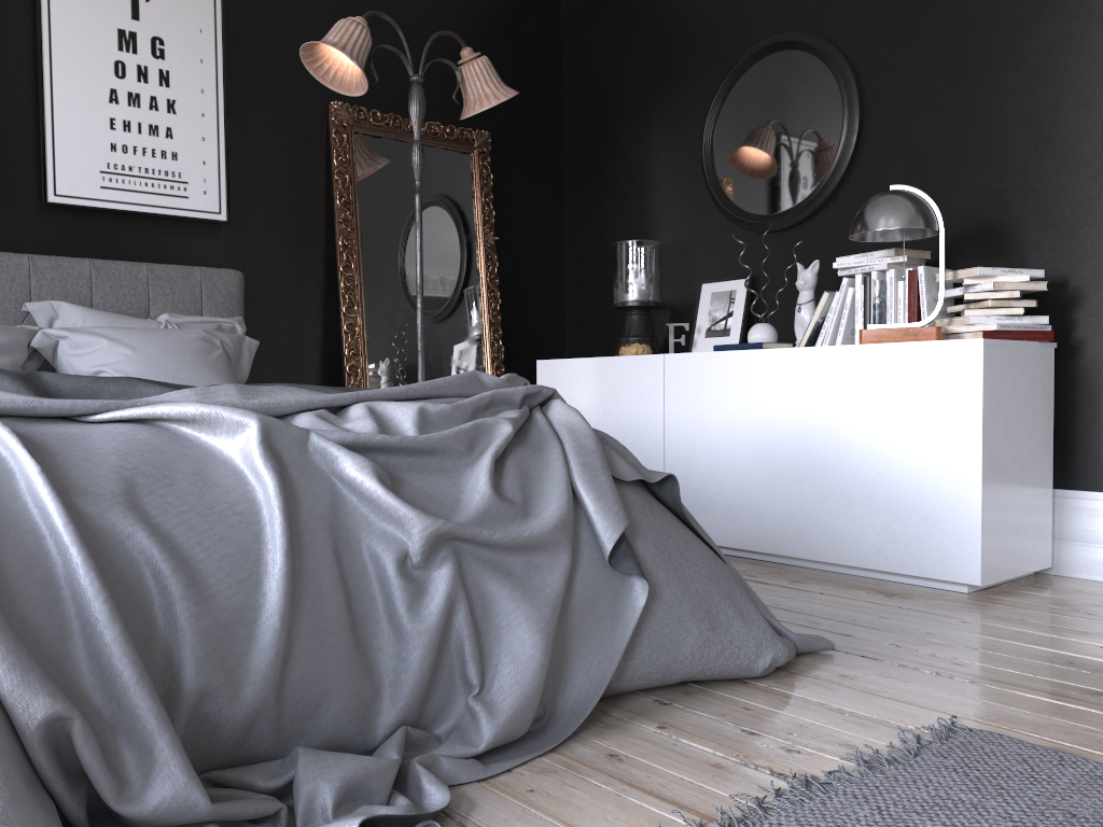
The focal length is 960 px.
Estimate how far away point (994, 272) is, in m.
3.56
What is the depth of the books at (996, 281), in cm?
359.4
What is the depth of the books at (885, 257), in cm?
396.1
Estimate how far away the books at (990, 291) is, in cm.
357.9
